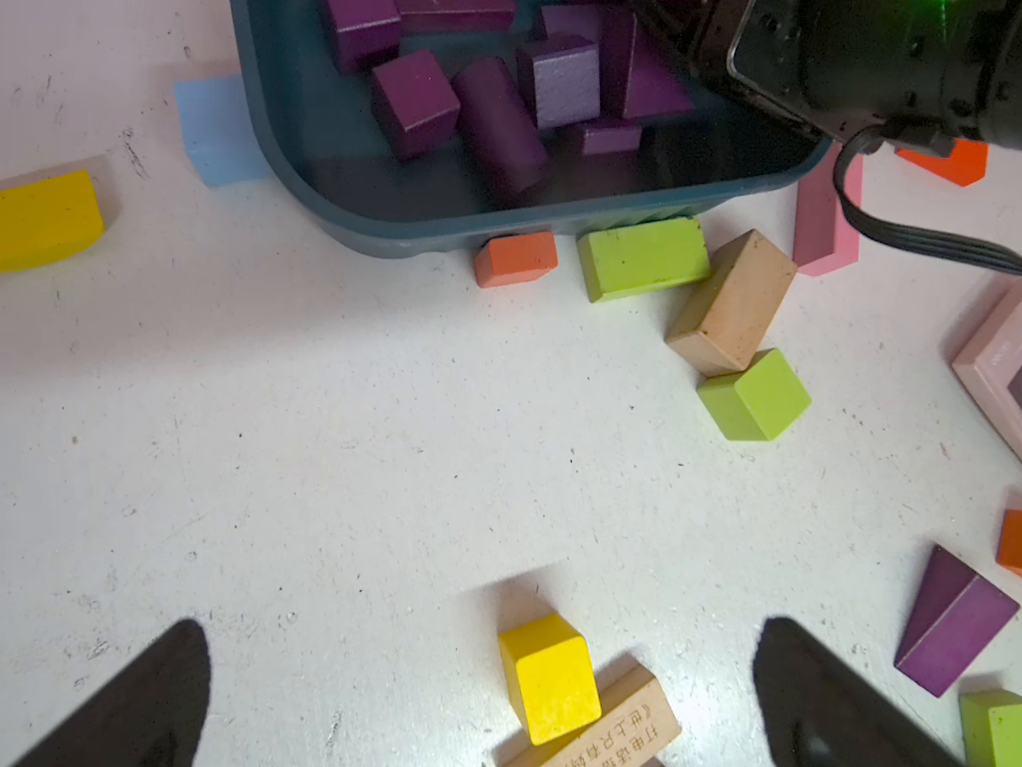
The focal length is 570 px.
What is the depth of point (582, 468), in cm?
25.9
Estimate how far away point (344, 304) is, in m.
0.248
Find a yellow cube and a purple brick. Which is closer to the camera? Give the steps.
Yellow cube: at (554, 695), depth ≈ 21.2 cm
Purple brick: at (357, 1), depth ≈ 23.8 cm
Compare the depths: 21.2 < 23.8
Closer: yellow cube
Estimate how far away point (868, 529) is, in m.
0.284
